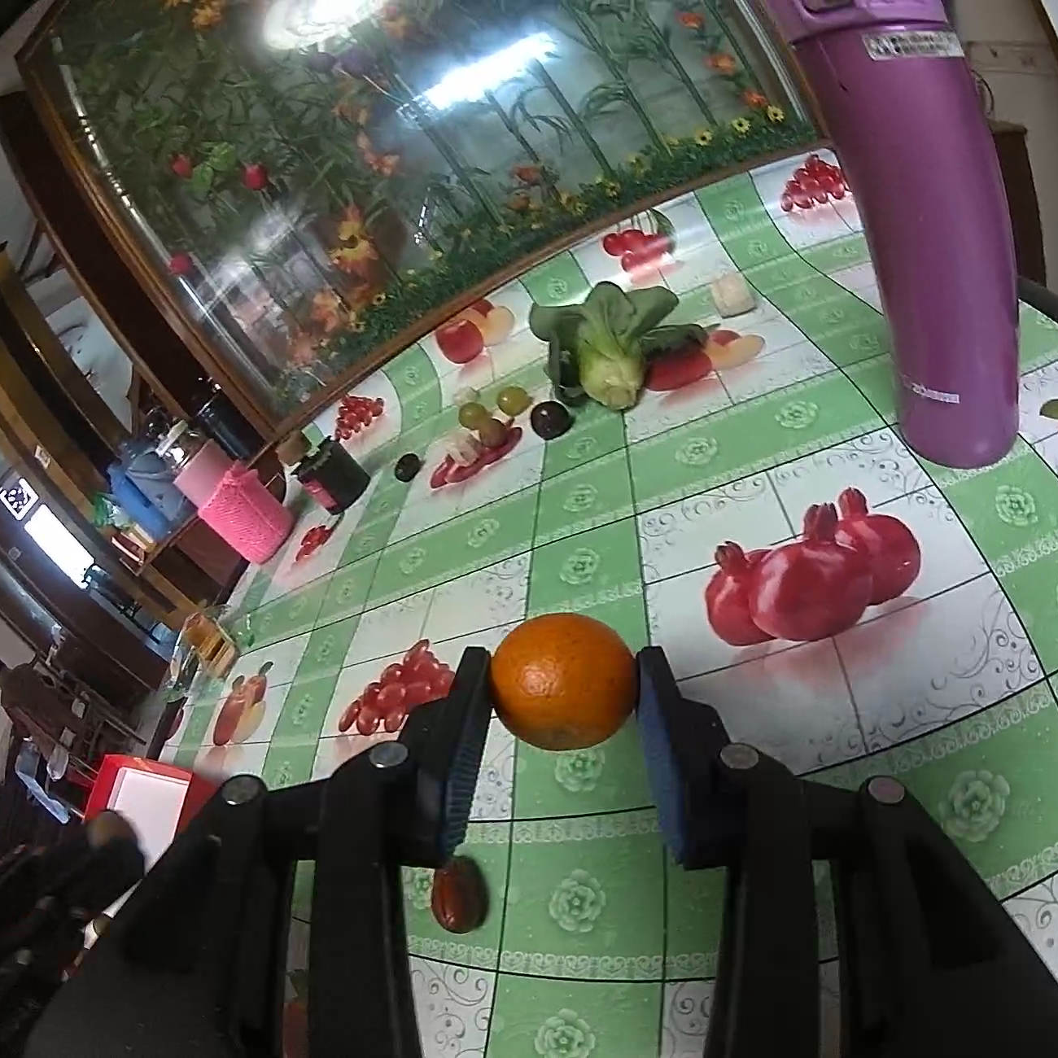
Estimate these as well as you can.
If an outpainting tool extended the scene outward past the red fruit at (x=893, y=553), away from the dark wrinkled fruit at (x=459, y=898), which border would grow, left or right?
right

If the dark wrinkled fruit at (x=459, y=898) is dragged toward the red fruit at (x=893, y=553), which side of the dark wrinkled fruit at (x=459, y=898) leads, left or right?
right

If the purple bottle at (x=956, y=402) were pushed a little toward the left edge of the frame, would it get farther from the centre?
no

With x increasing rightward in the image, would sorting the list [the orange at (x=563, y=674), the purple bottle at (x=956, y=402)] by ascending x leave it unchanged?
yes

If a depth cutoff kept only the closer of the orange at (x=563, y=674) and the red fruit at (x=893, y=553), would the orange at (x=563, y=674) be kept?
yes

